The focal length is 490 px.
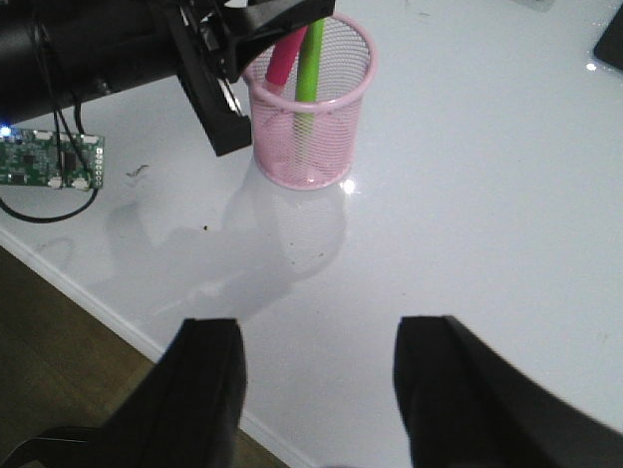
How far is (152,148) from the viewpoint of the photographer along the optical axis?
39.3 cm

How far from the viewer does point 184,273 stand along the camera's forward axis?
1.134ft

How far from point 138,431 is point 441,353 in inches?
2.21

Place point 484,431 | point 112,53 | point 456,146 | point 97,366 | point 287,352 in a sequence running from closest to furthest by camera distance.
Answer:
point 484,431 < point 112,53 < point 287,352 < point 456,146 < point 97,366

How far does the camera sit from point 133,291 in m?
0.338

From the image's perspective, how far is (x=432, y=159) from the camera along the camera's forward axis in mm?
399

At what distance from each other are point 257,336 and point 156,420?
25.1 centimetres

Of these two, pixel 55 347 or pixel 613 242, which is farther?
pixel 55 347

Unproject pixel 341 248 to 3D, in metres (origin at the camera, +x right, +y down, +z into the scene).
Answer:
(0.022, 0.011, 0.359)

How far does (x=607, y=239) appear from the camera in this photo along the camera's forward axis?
0.372m

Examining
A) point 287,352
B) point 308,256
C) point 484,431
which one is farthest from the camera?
point 308,256

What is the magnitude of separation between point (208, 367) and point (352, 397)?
23.8 centimetres

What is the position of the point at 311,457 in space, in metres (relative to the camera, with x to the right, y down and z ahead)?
(0.000, 0.132, 0.297)

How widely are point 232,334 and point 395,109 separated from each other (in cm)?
35.5

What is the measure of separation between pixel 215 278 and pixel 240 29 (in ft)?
0.596

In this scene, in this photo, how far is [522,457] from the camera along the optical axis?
0.071m

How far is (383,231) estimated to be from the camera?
1.206 ft

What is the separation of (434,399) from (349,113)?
251 mm

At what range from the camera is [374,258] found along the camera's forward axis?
1.171 feet

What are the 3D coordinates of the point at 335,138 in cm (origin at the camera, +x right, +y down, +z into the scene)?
(1.6, -6.5, 33.1)

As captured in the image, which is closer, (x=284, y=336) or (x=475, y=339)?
(x=475, y=339)

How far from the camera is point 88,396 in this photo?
995mm
